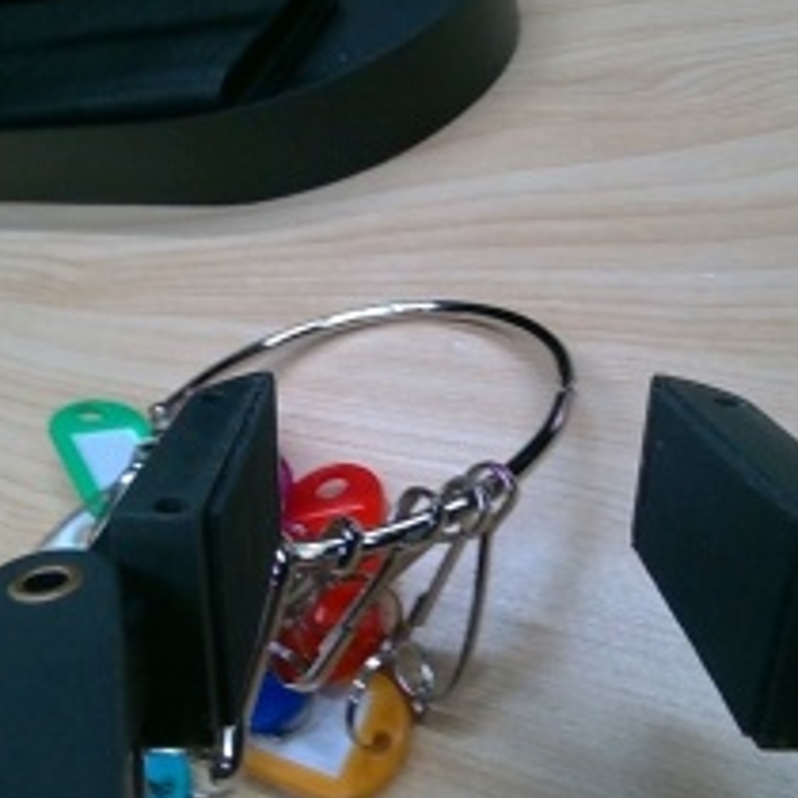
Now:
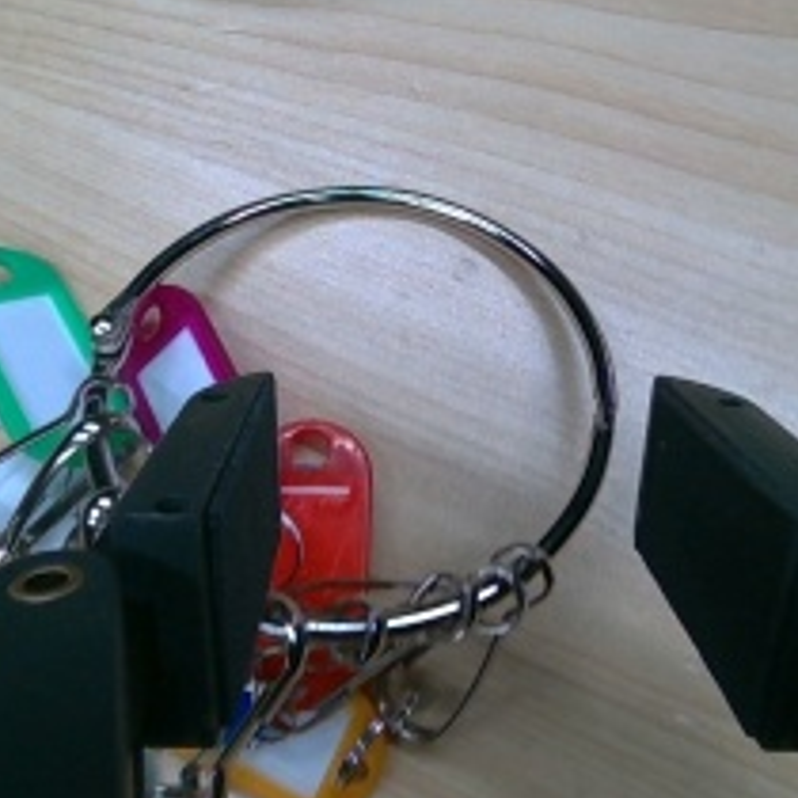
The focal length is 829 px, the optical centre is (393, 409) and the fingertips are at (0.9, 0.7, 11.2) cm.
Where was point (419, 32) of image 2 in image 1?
[410, 213]
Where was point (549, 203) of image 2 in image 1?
[521, 288]
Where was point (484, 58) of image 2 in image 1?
[460, 216]
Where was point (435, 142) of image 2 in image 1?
[427, 272]
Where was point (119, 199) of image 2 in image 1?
[189, 361]
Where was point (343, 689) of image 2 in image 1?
[361, 673]
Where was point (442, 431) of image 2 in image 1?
[449, 460]
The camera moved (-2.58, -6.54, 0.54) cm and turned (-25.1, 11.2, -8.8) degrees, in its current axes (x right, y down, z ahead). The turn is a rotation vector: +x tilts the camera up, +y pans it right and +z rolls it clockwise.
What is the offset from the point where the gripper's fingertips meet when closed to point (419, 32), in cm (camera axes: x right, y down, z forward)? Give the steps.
Match in image 1: (410, 213)
Lens distortion: small
With the camera's turn undone = (410, 213) rotated by (25.1, -11.2, 8.8) degrees = (300, -261)
Shift in y = -261 - 32 = -293 px
Pixels from centre = -261 - 409 = -670 px
Depth = (focal length * move down - pixels from centre * move ahead) / shift = (829 * (-6.54) - (-670) * 0.54) / (-293) = (-5421.66 - (-361.8)) / (-293) = -5059.86 / (-293) = 17.3 cm
Right of the camera = (x - centre x) * depth / focal length = (419 - 393) * 17.3 / 829 = 0.5 cm
Down from the camera = (y - centre y) * depth / focal length = (32 - 409) * 17.3 / 829 = -7.9 cm
From the fingertips = (right, down, depth) - fingertips = (0.5, -7.9, 17.3) - (0.9, 0.7, 11.2) = (-0.4, -8.6, 6.1) cm
Would the fingertips close on that exact spot? no
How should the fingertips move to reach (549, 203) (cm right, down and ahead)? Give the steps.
Match in image 1: (521, 288)
Lens distortion: small
With the camera's turn undone = (521, 288) rotated by (25.1, -11.2, 8.8) degrees = (415, -119)
Shift in y = -119 - 203 = -322 px
Pixels from centre = -119 - 409 = -528 px
Depth = (focal length * move down - pixels from centre * move ahead) / shift = (829 * (-6.54) - (-528) * 0.54) / (-322) = (-5421.66 - (-285.12)) / (-322) = -5136.54 / (-322) = 16.0 cm
Right of the camera = (x - centre x) * depth / focal length = (549 - 393) * 16.0 / 829 = 3.0 cm
Down from the camera = (y - centre y) * depth / focal length = (203 - 409) * 16.0 / 829 = -4.0 cm
From the fingertips = (right, down, depth) - fingertips = (3.0, -4.0, 16.0) - (0.9, 0.7, 11.2) = (2.1, -4.7, 4.8) cm
Would the fingertips close on that exact spot? no
